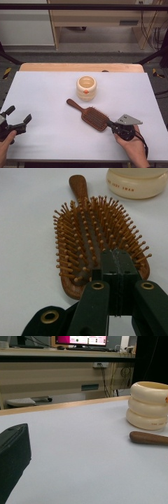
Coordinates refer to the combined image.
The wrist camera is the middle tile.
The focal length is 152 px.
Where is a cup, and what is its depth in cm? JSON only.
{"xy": [137, 181], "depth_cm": 22.1}
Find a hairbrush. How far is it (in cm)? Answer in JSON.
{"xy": [98, 234], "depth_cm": 16.6}
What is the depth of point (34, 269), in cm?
16.4
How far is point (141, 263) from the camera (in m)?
0.137
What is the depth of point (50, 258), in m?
0.174
